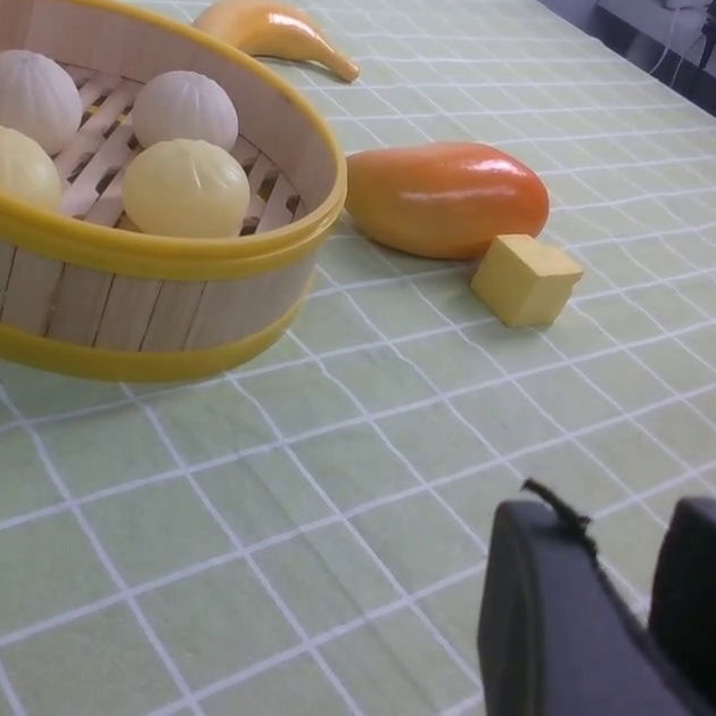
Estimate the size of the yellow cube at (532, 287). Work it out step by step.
Physical size ≈ 4.8 cm
Edge pixels: (484, 258), (564, 306)
Apparent size = sqrt((564 - 484)^2 + (306 - 258)^2) = 93 px
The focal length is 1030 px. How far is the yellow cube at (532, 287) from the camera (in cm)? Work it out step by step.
Distance from the camera = focal length * physical size / apparent size = 1030 * 4.8 / 93 = 53.2 cm
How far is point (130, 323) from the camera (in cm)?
39.2
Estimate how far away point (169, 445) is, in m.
0.386
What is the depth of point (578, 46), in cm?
99.0
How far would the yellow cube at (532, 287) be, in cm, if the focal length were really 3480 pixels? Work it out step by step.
Distance from the camera = focal length * physical size / apparent size = 3480 * 4.8 / 93 = 179.6 cm
